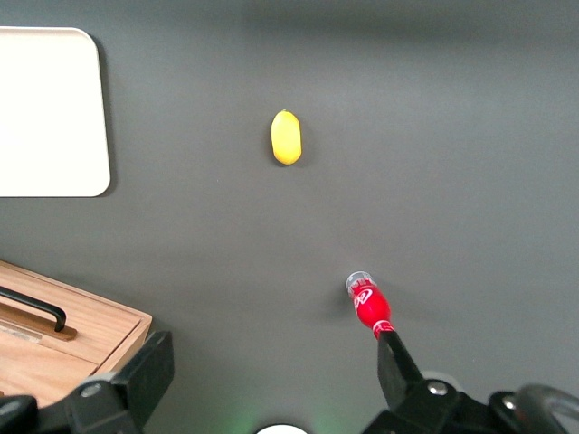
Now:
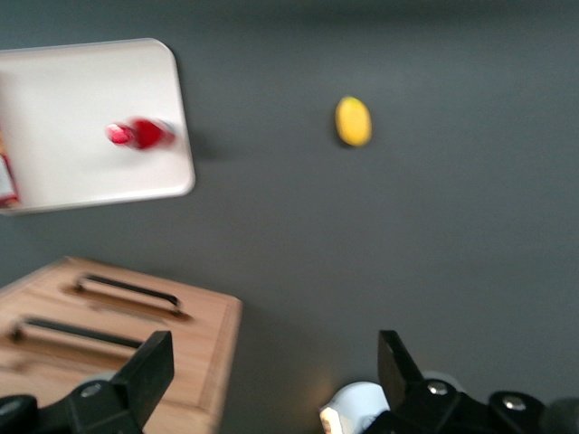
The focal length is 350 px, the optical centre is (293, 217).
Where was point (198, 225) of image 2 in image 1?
[113, 232]
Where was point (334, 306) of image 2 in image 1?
[256, 337]
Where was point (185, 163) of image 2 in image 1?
[102, 163]
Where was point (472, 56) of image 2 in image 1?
[426, 80]
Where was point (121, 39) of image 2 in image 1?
[42, 23]
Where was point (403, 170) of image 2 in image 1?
[343, 196]
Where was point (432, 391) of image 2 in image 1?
on the gripper
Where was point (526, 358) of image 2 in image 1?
hidden
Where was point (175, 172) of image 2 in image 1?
[91, 172]
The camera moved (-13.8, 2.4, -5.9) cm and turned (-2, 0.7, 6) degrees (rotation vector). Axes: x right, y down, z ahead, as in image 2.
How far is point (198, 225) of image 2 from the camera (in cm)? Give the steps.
Match in image 1: (113, 232)
Lens distortion: small
Without the rotation = (113, 232) rotated by (2, -0.7, -6) degrees = (110, 239)
Disparity in x = 110 - 198 = -88 px
Pixels from centre = 110 - 293 = -183 px
Depth = (focal length × move right - pixels from centre × move ahead) / disparity = (350 × (-13.8) - (-183) × (-5.9)) / (-88) = (-4830 - 1079.7) / (-88) = -5909.7 / (-88) = 67.2 cm
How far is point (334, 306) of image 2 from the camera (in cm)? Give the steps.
Match in image 1: (256, 337)
Lens distortion: small
Without the rotation = (256, 337) rotated by (2, -0.7, -6) degrees = (264, 327)
Disparity in x = 264 - 334 = -70 px
Pixels from centre = 264 - 293 = -29 px
Depth = (focal length × move right - pixels from centre × move ahead) / disparity = (350 × (-13.8) - (-29) × (-5.9)) / (-70) = (-4830 - 171.1) / (-70) = -5001.1 / (-70) = 71.4 cm
